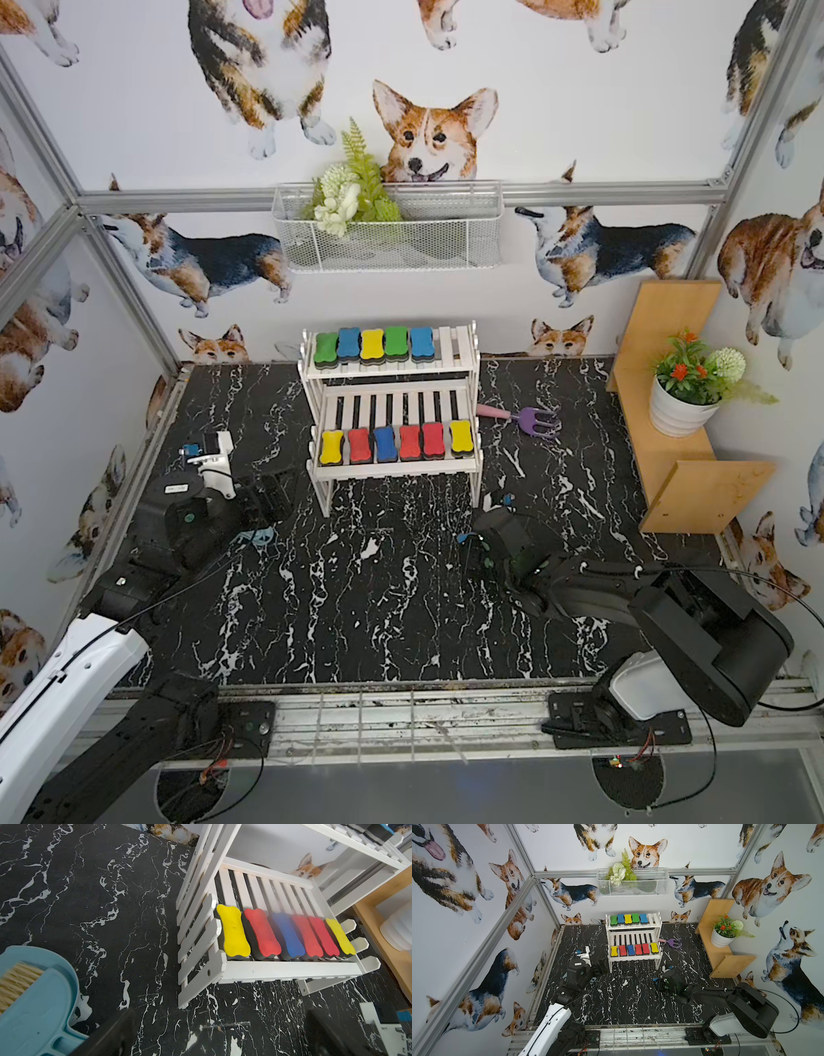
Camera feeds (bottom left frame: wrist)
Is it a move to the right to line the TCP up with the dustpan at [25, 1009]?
no

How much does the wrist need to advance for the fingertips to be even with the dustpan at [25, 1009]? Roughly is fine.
approximately 8 cm

